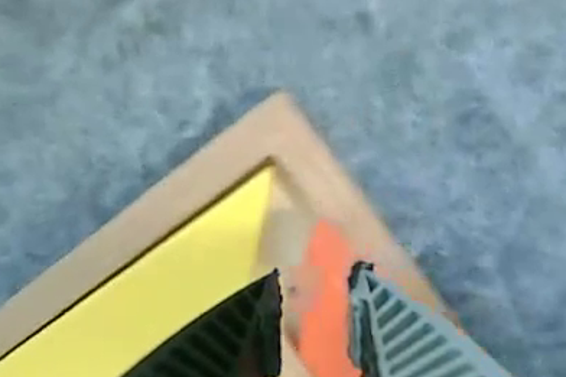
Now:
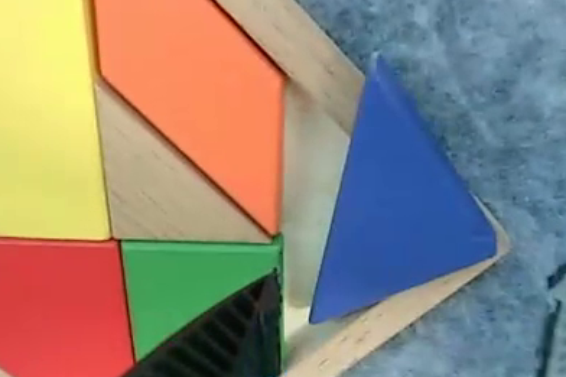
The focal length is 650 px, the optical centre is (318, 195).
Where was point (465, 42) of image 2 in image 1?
[521, 282]
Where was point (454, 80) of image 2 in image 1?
[511, 311]
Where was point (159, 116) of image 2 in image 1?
hidden
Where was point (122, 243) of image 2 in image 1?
out of view
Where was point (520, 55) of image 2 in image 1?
out of view
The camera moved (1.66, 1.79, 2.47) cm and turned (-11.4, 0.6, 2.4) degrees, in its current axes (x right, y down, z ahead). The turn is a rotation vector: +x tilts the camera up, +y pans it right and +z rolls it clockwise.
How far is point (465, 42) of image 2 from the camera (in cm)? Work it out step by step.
Same point in image 1: (521, 282)
Lens distortion: small
With the camera's turn undone = (521, 282) rotated by (11.4, -0.6, -2.4) degrees = (513, 144)
Parallax in y = 144 - 42 = 102 px
Pixels from centre = 144 - 195 = -51 px
Depth = (focal length · move down - pixels from centre · move ahead) / parallax = (650 · 1.79 - (-51) · 2.47) / 102 = (1163.5 - (-125.97)) / 102 = 1289.47 / 102 = 12.6 cm
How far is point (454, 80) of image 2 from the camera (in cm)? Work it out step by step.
Same point in image 1: (511, 311)
Lens distortion: small
With the camera's turn undone = (511, 311) rotated by (11.4, -0.6, -2.4) degrees = (503, 172)
Parallax in y = 172 - 80 = 92 px
Pixels from centre = 172 - 195 = -23 px
Depth = (focal length · move down - pixels from centre · move ahead) / parallax = (650 · 1.79 - (-23) · 2.47) / 92 = (1163.5 - (-56.81)) / 92 = 1220.31 / 92 = 13.3 cm
